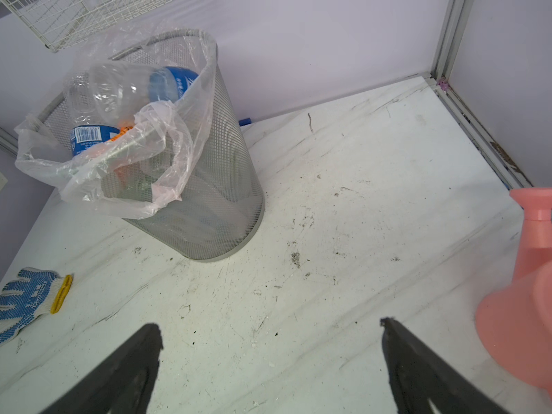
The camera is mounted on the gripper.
Depth reading at point 278,265? About 41.1 cm.
What distance separates point 203,389 from the camera? About 34.3 cm.
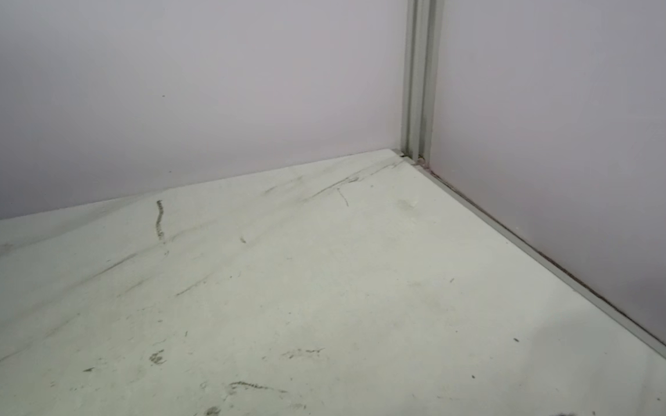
Depth reading at point 629,43? About 27.7 cm.
What distance separates point 531,68 from the camera? About 36.1 cm.
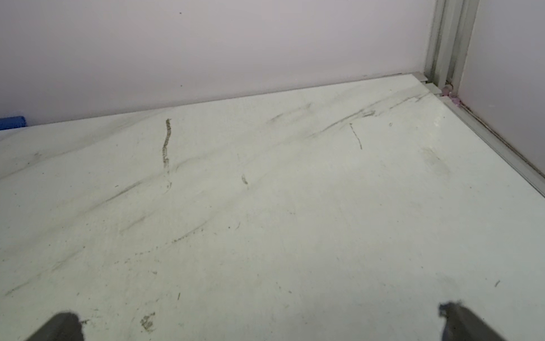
Depth reading at point 515,316? About 22.8 cm.
What distance separates point 487,220 from the camera? About 27.6 cm.
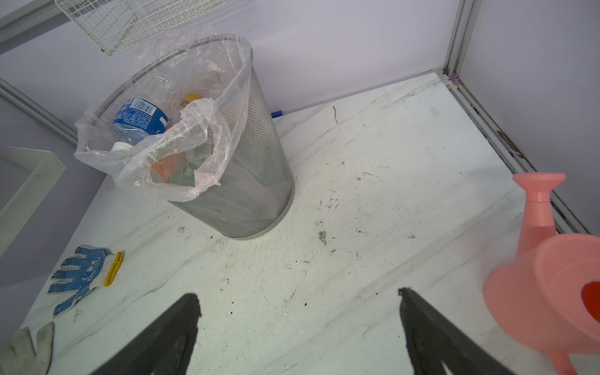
Depth reading at point 90,240? About 60.2 cm.
What distance separates point 282,323 from the camera? About 35.0 cm.
